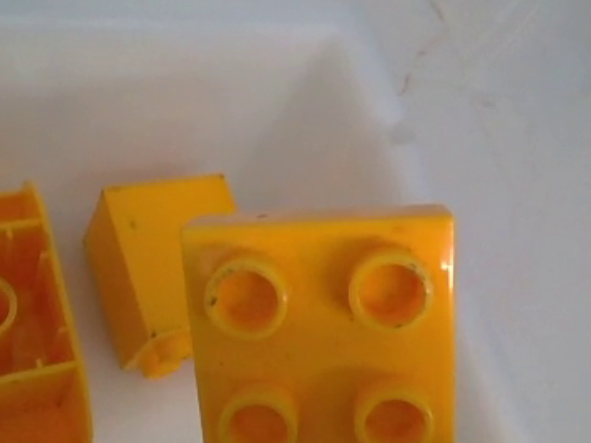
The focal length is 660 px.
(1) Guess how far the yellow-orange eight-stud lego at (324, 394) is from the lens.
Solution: about 8 centimeters
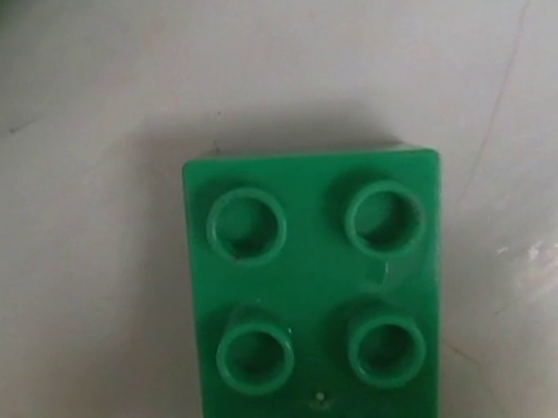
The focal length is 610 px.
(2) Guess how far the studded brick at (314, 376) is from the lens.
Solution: about 8 centimeters
